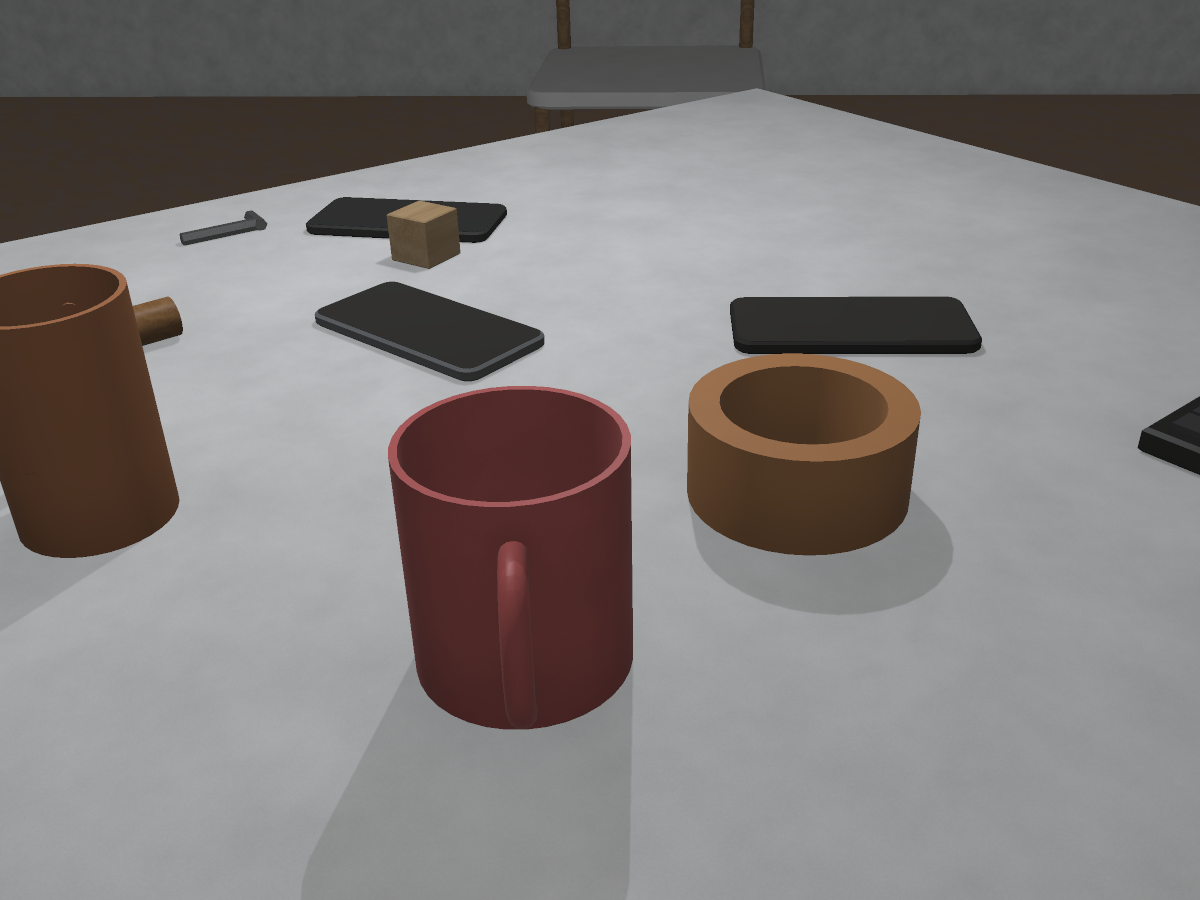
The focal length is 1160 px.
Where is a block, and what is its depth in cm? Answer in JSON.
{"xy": [423, 234], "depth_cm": 80.4}
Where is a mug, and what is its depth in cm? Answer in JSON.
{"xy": [78, 414], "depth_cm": 49.0}
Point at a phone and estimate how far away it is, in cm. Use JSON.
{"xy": [375, 210], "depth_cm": 90.4}
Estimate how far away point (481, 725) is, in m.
0.42
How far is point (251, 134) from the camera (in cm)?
366.4
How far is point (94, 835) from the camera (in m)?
0.38
